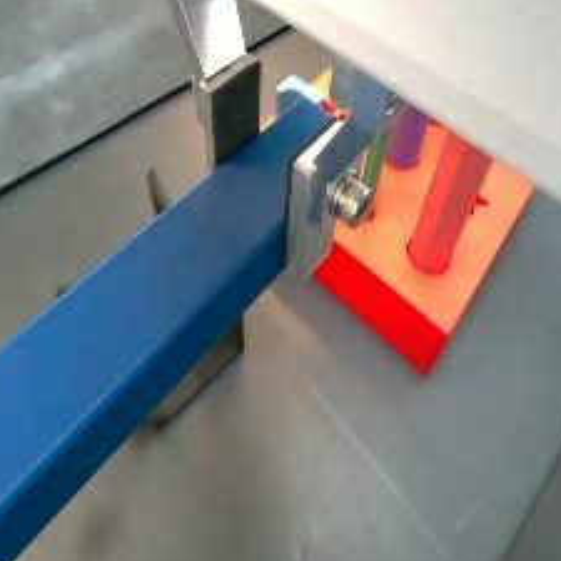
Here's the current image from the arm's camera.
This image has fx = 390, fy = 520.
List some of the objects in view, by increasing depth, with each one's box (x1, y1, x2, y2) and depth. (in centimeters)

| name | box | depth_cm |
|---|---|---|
| red cylindrical peg | [409, 132, 491, 274] | 24.9 |
| light blue plastic piece | [277, 75, 324, 115] | 34.3 |

